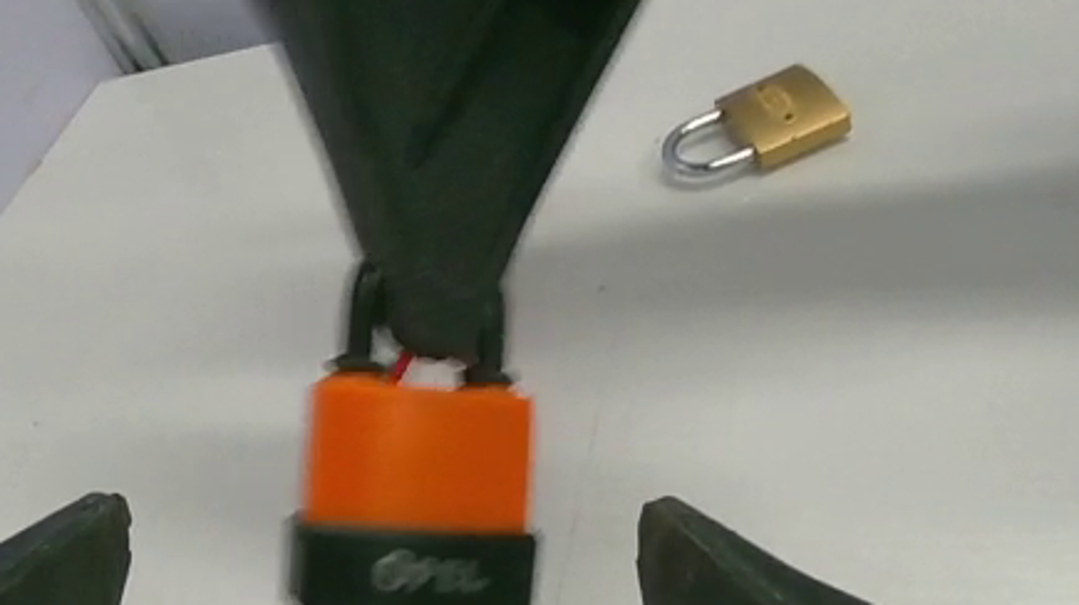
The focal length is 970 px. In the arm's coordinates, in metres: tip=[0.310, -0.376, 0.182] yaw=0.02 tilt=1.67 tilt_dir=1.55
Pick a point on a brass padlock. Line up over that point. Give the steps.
Brass padlock: pixel (780, 120)
Where the gripper would land: (425, 590)
Offset right in the picture ≈ 0.123 m
Offset up in the picture ≈ 0.271 m
Picture right, in the arm's axes = (cos(yaw), sin(yaw)) = (cos(0.02), sin(0.02)) = (1.000, 0.020)
Picture up, in the arm's axes = (-sin(yaw), cos(yaw)) = (-0.020, 1.000)
Move = offset right · picture right + offset up · picture up = 0.123 · (1.000, 0.020) + 0.271 · (-0.020, 1.000) = (0.118, 0.273) m
Target = tip + move = (0.310, -0.376) + (0.118, 0.273) = (0.428, -0.103) m
Distance to move = √(0.118² + 0.273²) = 0.297 m
Lined up before moving (within 0.02 m)? 0.297 ≥ 0.02, so no
